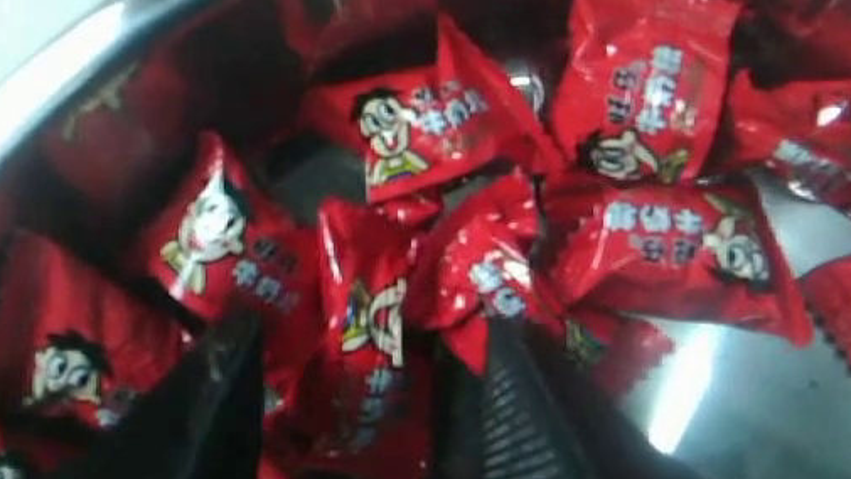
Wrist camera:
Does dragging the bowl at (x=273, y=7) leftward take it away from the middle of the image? yes
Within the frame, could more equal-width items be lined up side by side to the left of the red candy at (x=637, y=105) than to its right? yes
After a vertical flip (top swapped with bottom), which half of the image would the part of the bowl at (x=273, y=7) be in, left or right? left
